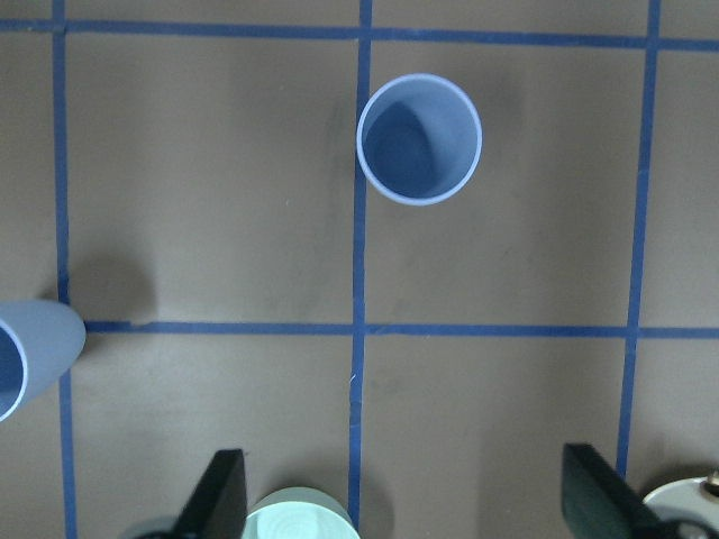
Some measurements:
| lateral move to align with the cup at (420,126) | 0.033 metres to the right |
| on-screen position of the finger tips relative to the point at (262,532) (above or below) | above |
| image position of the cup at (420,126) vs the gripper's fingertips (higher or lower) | higher |
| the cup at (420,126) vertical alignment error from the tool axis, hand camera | 0.141 metres up |
